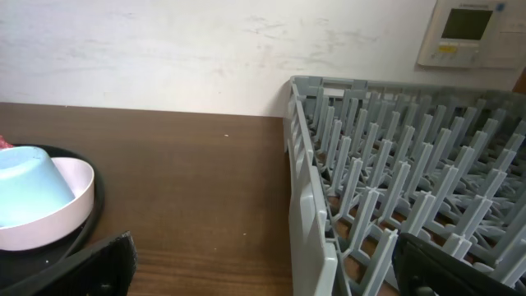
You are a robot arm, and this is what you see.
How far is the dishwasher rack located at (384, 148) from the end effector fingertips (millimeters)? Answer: Approx. 319 millimetres.
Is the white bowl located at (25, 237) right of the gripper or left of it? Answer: Left.
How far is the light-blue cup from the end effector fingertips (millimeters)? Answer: Approx. 282 millimetres.
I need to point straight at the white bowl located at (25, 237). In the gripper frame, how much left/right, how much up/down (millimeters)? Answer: 232 millimetres left and 117 millimetres down.
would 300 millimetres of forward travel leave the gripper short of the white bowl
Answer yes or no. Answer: No.
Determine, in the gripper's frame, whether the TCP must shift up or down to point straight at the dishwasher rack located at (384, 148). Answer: Down.
